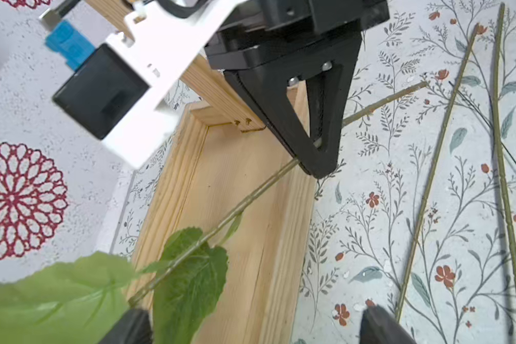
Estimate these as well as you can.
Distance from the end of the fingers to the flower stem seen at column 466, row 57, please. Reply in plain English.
It's 14.0 in.
